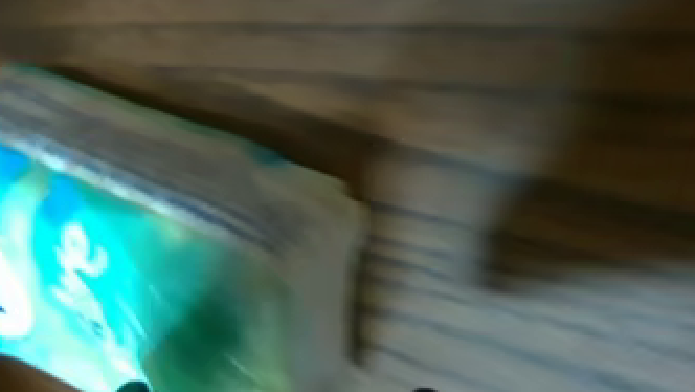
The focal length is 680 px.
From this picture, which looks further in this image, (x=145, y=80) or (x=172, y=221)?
(x=145, y=80)

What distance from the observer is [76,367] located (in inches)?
4.24

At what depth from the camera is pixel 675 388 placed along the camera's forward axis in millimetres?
102

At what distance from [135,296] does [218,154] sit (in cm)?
2.5

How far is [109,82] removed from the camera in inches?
4.66

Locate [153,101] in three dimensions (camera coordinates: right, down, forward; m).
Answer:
(-0.034, -0.017, 0.116)

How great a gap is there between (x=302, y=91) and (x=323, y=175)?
0.014m

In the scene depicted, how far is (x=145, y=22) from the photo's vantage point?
4.27 inches

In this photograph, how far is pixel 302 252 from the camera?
0.306 feet

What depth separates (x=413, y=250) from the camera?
0.356ft

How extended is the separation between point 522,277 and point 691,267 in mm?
22

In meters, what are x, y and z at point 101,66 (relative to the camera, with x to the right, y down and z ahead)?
(-0.044, -0.023, 0.117)

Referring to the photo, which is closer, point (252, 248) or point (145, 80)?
point (252, 248)

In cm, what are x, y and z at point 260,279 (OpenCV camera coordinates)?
(-1.2, 1.1, 8.9)

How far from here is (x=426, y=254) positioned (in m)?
0.108

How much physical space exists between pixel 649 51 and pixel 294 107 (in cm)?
5.0

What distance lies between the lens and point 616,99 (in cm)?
8.6

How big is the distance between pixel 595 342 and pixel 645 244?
0.018 meters

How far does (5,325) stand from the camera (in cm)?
11.2

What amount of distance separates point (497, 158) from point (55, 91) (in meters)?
0.074
